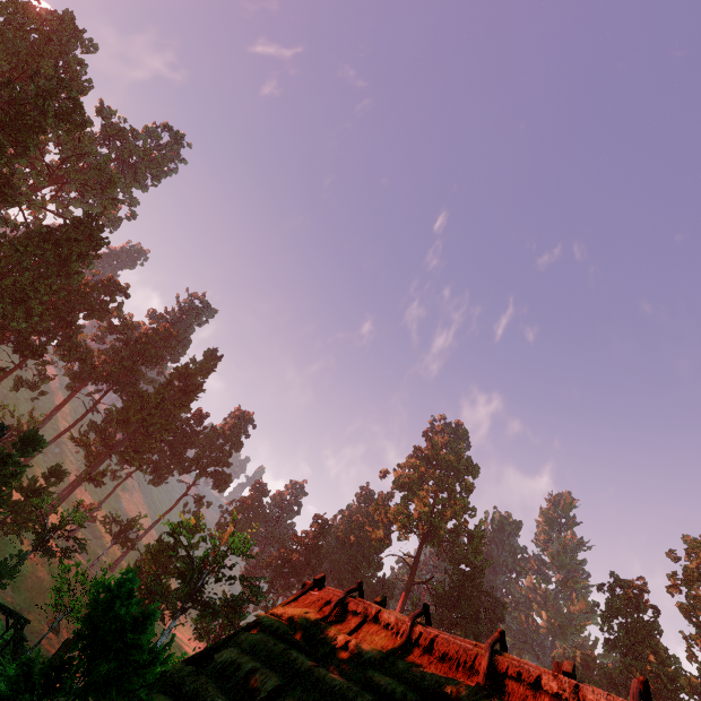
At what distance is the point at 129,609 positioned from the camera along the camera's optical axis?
3.89 meters

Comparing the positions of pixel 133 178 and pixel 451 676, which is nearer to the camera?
pixel 451 676

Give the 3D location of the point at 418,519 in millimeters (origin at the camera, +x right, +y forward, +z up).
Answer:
(10985, 58652, -27218)

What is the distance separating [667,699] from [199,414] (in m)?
72.7

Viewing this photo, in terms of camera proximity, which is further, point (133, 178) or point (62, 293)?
point (133, 178)

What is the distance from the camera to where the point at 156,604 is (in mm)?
3917

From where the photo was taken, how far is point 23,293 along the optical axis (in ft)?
124

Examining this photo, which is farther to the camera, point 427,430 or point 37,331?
point 427,430

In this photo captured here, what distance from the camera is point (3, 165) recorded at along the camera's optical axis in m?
37.3

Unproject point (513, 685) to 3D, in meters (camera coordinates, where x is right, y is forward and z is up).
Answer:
(2.92, 6.57, -6.00)

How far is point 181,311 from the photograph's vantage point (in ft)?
218

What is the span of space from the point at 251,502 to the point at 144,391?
2725 centimetres

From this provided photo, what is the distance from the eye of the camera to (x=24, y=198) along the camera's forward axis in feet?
148

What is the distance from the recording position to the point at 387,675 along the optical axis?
6.83m

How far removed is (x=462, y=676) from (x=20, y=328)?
49.0 m

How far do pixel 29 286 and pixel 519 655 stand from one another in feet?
326

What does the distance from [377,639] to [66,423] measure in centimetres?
9521

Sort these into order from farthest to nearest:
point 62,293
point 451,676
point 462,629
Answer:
1. point 462,629
2. point 62,293
3. point 451,676

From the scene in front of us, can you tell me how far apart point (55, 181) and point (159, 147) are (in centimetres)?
2400

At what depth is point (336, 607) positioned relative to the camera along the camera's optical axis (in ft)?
29.3

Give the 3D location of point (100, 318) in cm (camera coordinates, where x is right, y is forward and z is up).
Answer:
(-3645, 5212, 468)

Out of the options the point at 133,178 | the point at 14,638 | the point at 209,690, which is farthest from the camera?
the point at 133,178

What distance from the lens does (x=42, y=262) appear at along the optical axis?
42158 mm
